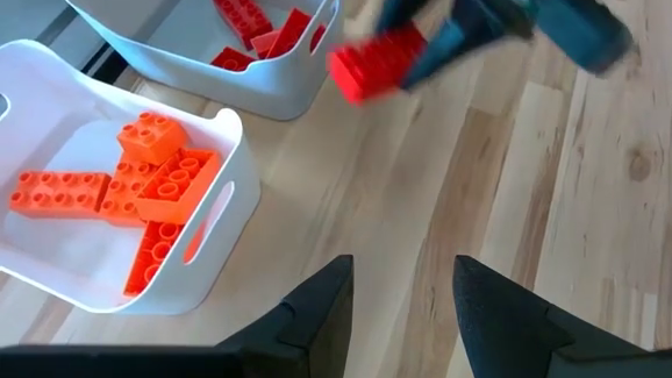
For someone behind the camera facing the same way, is the small orange-red studded plastic brick at 154,137 on their left-hand side? yes
If the small orange-red studded plastic brick at 154,137 and the red block at 367,65 were packed into a tray keeping their left-to-right order from the photo, which end would the small orange-red studded plastic brick at 154,137 go in, right or left? left
